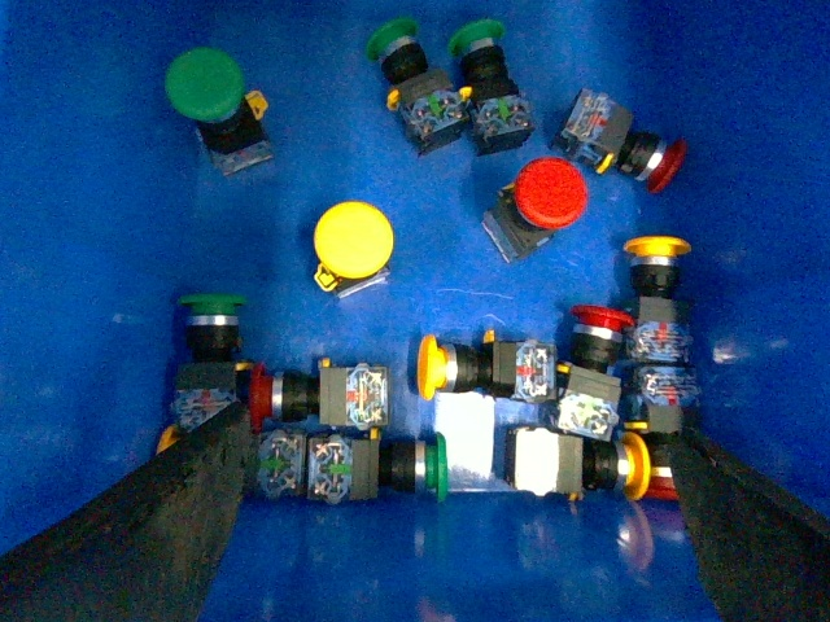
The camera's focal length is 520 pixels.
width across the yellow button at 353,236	39 mm
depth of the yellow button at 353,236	250 mm
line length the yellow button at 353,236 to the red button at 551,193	102 mm
